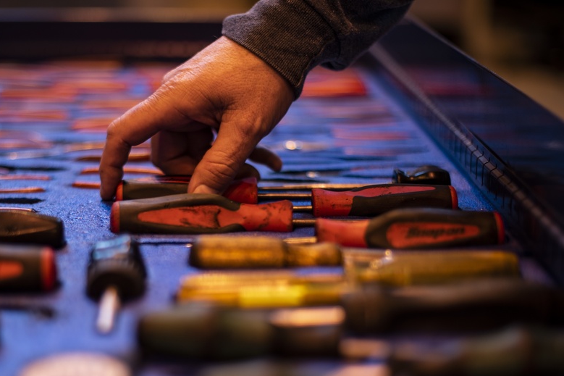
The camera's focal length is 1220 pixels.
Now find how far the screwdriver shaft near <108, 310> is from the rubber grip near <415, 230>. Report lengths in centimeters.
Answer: 20.9 cm
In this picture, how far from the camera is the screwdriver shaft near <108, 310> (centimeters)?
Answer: 65.9 cm
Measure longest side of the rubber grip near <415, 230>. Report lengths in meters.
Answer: 0.116 m
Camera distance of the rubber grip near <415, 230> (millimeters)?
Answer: 751 mm
